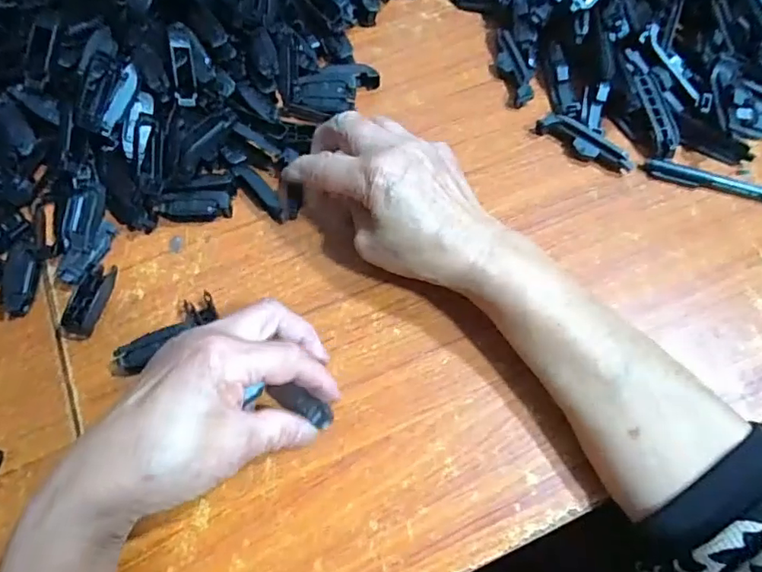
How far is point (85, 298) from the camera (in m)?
0.34
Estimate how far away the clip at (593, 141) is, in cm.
40.2
